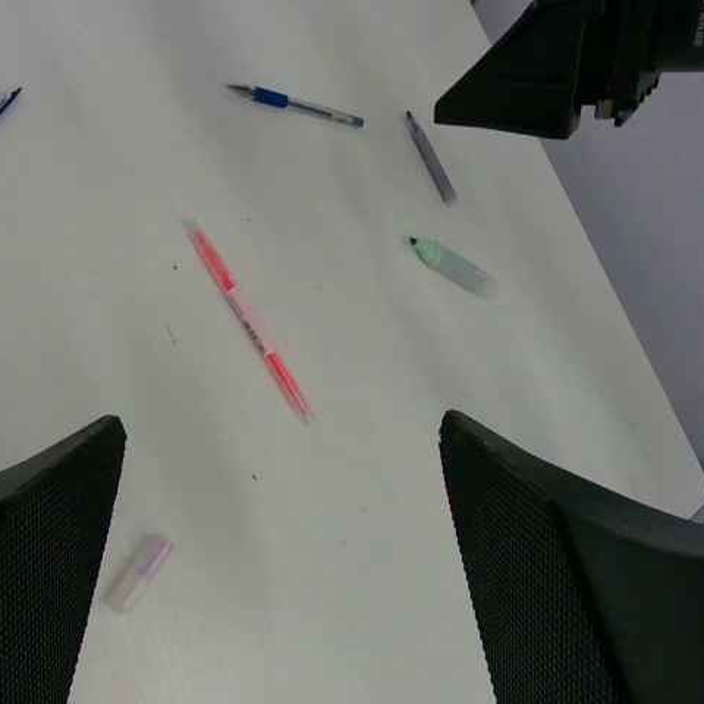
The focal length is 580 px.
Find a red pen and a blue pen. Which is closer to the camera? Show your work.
Red pen: pixel (238, 301), depth ≈ 37.2 cm
Blue pen: pixel (254, 94), depth ≈ 45.1 cm
Depths: 37.2 < 45.1
Closer to the camera: red pen
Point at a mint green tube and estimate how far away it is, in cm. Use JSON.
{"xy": [433, 253], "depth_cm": 49.5}
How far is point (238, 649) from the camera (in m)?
0.299
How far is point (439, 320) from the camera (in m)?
0.482
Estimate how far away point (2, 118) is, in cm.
33.1
